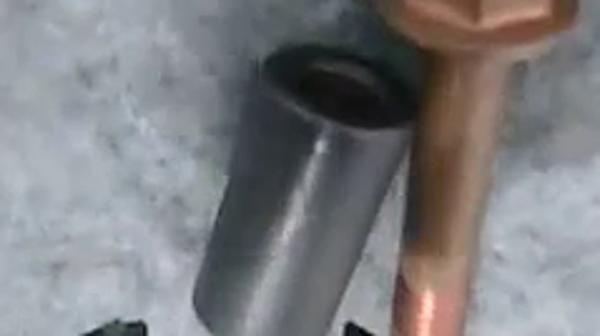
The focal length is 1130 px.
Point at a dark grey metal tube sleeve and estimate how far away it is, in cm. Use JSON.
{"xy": [297, 204], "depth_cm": 12.5}
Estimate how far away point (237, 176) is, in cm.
13.0
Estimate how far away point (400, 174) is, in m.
0.14
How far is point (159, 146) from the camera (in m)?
0.14
